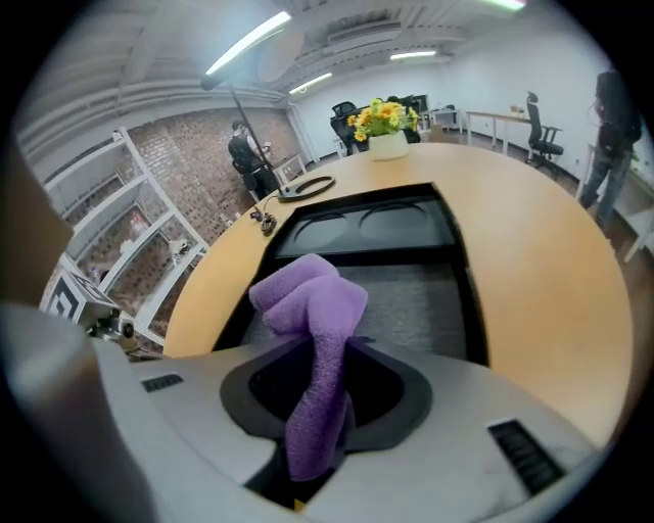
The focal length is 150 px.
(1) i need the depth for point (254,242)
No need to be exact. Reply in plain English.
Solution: The camera sees point (254,242) at a depth of 13 inches.
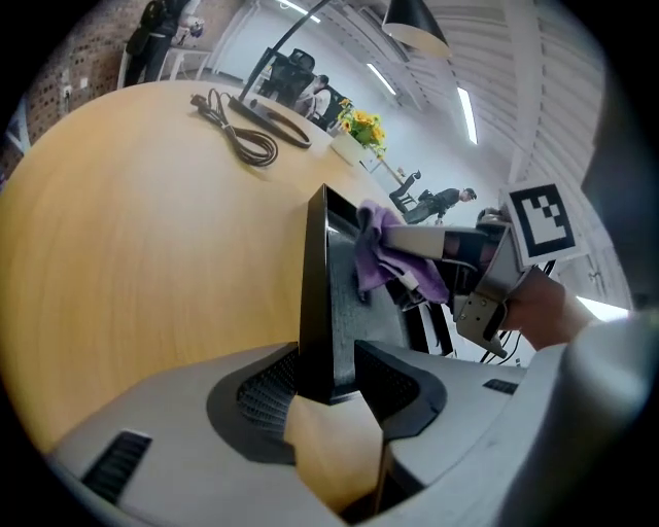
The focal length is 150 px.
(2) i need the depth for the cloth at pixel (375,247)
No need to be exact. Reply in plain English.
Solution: The camera sees the cloth at pixel (375,247) at a depth of 7 inches.
